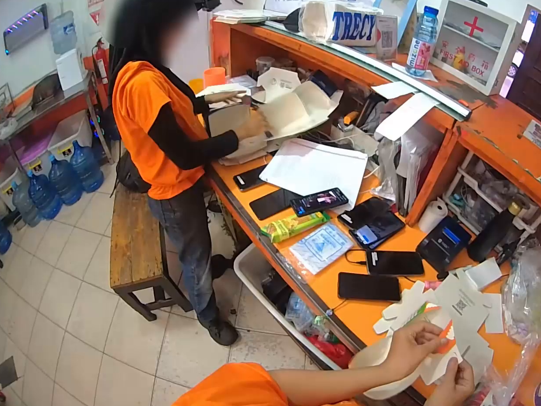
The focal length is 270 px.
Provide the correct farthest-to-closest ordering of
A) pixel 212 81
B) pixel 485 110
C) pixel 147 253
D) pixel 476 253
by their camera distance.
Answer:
pixel 212 81, pixel 147 253, pixel 476 253, pixel 485 110

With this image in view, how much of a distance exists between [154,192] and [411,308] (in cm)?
85.2

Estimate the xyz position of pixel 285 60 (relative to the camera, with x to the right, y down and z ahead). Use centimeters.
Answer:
(5.5, -84.3, 144.3)

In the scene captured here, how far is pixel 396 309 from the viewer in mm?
568

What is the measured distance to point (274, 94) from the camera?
1.26 m

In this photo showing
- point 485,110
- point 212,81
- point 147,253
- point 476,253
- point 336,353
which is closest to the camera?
point 485,110

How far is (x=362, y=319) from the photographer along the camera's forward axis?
0.56 m

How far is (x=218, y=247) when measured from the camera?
65.33 inches

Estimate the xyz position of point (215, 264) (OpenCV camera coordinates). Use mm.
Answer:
(-332, 355, 1547)

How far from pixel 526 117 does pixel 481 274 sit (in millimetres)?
518

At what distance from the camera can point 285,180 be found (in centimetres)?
85.8

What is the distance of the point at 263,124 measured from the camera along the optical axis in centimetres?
91.3

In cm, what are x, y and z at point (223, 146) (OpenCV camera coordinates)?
(-15.7, -18.3, 86.5)

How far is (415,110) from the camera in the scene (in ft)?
1.63

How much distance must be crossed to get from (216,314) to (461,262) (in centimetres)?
112.5

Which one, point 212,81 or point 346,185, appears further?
point 212,81

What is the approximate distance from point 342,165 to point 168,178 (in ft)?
1.85

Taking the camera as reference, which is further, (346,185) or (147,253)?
(147,253)

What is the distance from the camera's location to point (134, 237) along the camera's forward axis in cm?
120.9

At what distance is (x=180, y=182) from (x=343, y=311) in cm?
61.8

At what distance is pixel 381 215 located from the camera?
775mm

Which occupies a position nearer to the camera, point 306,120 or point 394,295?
point 394,295

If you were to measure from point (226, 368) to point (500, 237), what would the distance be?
770mm
